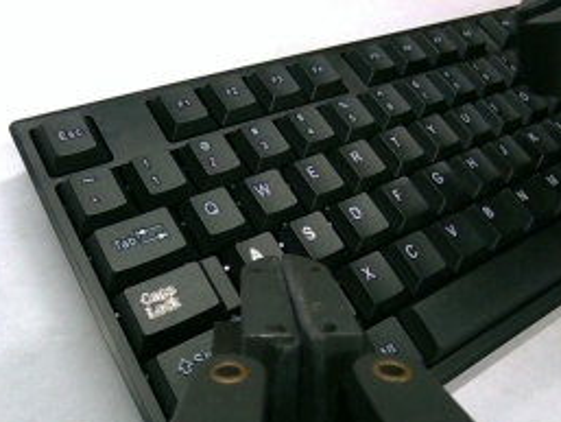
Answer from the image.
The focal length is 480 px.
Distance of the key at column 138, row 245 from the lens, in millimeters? around 129 mm
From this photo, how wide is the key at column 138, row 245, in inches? around 0.7 in
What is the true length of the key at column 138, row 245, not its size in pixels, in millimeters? around 25 mm
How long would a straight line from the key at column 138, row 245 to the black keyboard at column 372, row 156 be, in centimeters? around 8.7 cm
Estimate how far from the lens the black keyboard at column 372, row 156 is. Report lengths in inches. around 6.4 in
